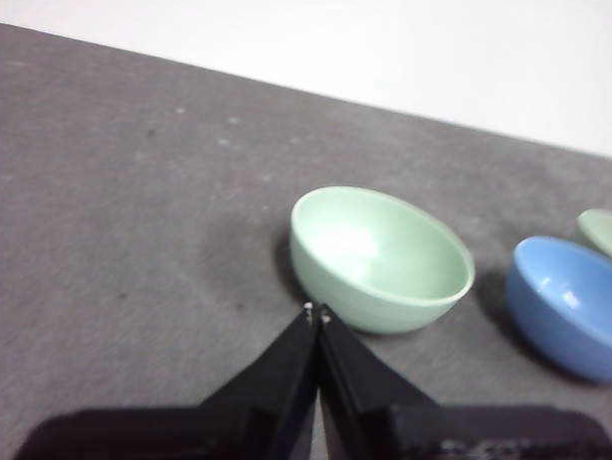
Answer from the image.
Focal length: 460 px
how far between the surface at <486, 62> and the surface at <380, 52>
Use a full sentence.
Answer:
The direct distance between the surface at <486, 62> and the surface at <380, 52> works out to 8.1 inches.
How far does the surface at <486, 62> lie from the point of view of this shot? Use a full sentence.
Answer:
The range from the camera to the surface at <486, 62> is 32.2 inches.
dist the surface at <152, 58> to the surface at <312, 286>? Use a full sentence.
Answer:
From the surface at <152, 58> to the surface at <312, 286> it is 21.3 inches.
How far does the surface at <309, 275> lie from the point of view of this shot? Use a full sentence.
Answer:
Seen from the camera, the surface at <309, 275> lies at a depth of 11.8 inches.
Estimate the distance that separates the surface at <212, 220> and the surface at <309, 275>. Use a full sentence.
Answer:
Measured point to point, the surface at <212, 220> and the surface at <309, 275> are 4.9 inches apart.
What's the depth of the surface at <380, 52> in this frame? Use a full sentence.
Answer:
The image puts the surface at <380, 52> at a depth of 30.3 inches.
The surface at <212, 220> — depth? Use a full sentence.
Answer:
The depth of the surface at <212, 220> is 15.2 inches.
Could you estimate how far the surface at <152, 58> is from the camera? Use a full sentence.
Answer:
The depth of the surface at <152, 58> is 27.2 inches.
